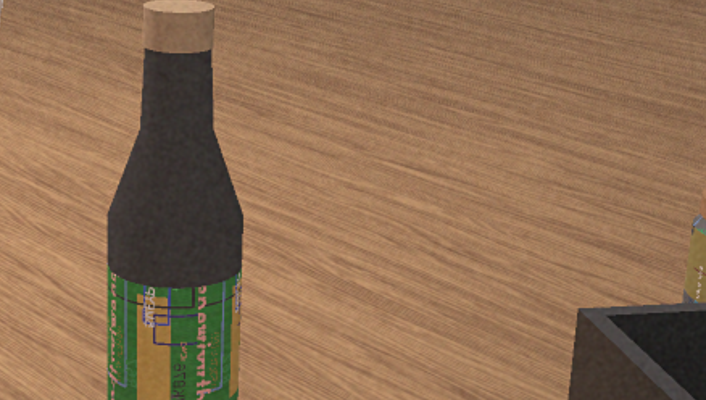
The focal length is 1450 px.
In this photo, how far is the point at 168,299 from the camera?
61.7cm

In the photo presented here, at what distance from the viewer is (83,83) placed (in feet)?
4.63

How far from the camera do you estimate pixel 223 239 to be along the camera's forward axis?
2.035 feet

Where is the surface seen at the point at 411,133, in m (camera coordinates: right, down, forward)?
(0.052, -0.059, 1.297)

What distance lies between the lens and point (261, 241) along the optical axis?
1011mm

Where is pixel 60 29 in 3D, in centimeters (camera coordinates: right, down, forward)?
(-33.4, -19.4, 163.8)

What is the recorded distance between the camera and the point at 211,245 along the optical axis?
616 millimetres

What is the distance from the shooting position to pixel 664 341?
613mm

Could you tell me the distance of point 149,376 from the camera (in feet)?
2.07

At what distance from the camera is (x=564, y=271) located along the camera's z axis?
3.239 feet

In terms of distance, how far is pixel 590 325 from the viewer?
596 millimetres
